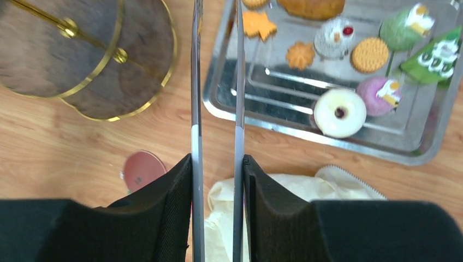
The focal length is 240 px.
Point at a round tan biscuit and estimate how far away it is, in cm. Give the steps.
Location: (370, 53)
Endpoints: (358, 44), (381, 67)
Size in the image = √((381 − 358)² + (67 − 44)²) = 33 px
Real size ≈ 4.6 cm
Depth = focal length × real size / size in the image = 240 × 4.6 / 33 = 33.5 cm
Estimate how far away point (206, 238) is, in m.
0.310
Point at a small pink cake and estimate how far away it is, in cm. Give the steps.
Location: (378, 91)
Endpoints: (372, 77), (389, 111)
Size in the image = √((389 − 372)² + (111 − 77)²) = 38 px
Real size ≈ 5.2 cm
Depth = focal length × real size / size in the image = 240 × 5.2 / 38 = 32.8 cm
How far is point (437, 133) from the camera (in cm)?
32.3
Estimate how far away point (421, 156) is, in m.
0.324
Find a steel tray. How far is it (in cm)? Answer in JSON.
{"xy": [399, 137], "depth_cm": 33.8}
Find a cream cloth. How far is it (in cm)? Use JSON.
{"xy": [333, 185], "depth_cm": 30.3}
